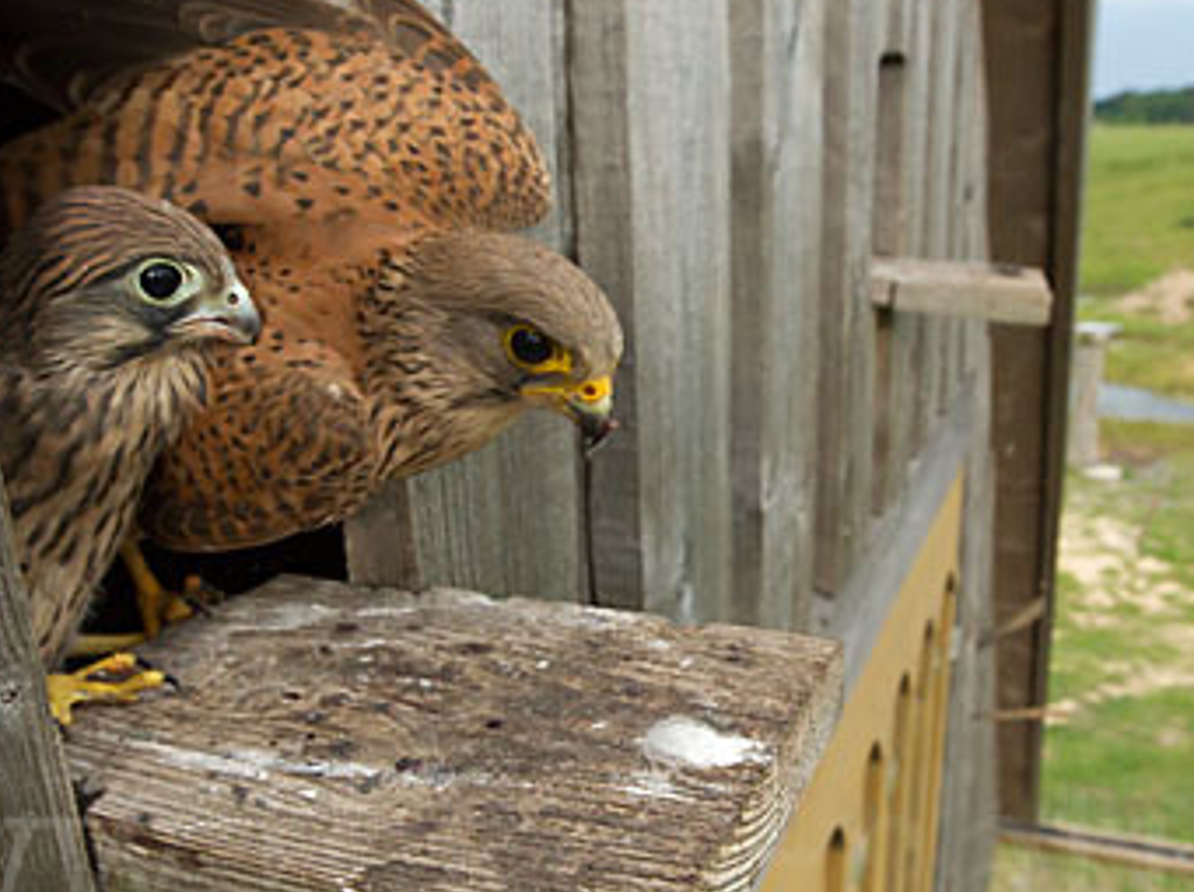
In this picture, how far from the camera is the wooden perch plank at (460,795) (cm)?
42.0 cm
